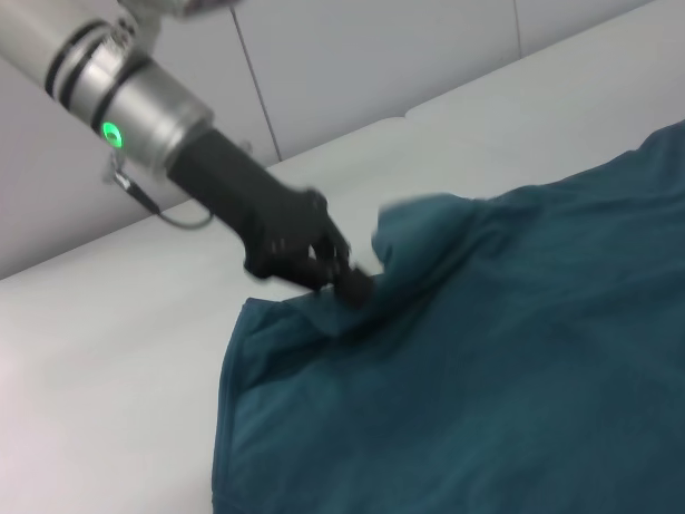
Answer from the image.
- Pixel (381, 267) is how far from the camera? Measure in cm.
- It's 57.9 cm away.
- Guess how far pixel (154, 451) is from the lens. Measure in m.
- It's 0.460 m away.
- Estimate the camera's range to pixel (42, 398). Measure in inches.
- Depth: 21.6 in.
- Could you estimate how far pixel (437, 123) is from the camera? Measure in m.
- Approximately 0.831 m.
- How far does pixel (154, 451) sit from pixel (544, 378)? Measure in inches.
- Just about 10.3 in.
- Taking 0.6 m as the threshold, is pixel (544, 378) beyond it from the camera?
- Nope.
